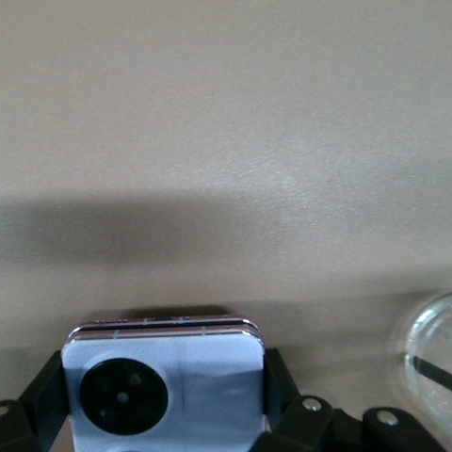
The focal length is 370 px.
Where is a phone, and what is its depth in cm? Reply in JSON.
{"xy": [173, 383], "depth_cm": 13.1}
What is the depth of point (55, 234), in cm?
15.9
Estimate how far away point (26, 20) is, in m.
0.156
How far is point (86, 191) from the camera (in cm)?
15.9
